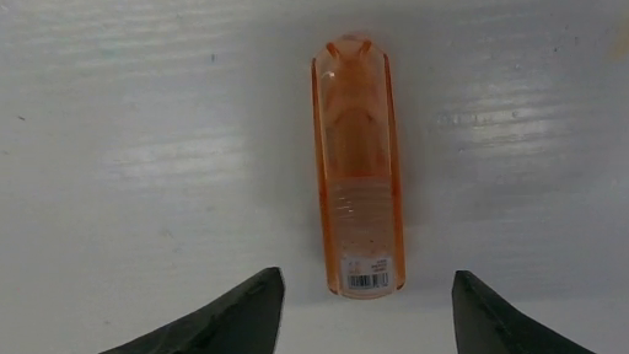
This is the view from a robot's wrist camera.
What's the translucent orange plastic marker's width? About 2.4 cm
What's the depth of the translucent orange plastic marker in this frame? About 13.8 cm
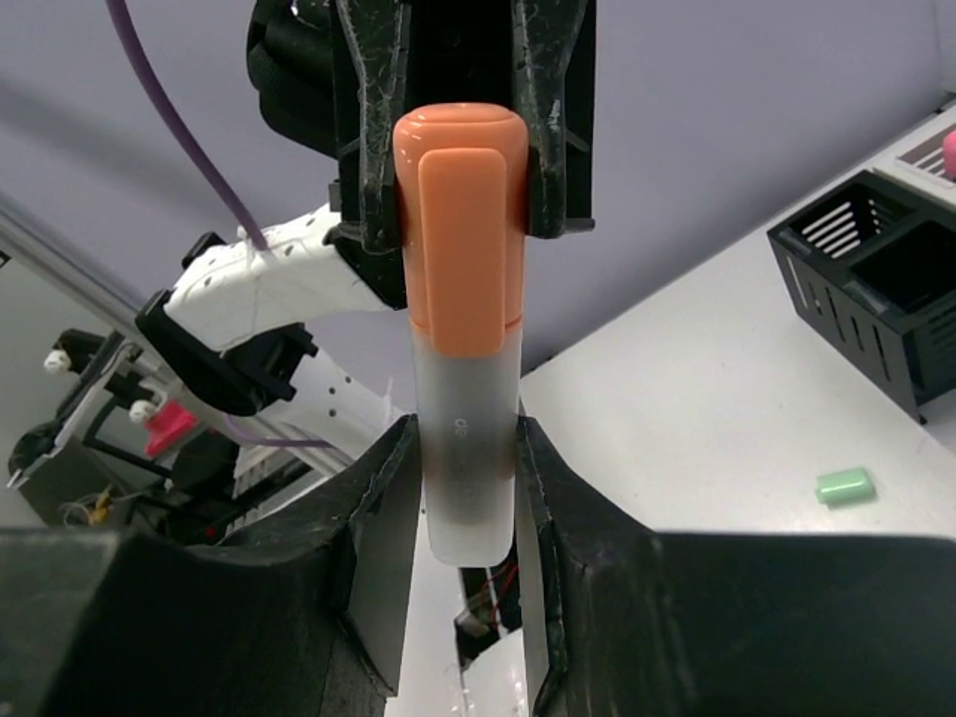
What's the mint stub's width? About 3.0 cm
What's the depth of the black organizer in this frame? About 51.6 cm
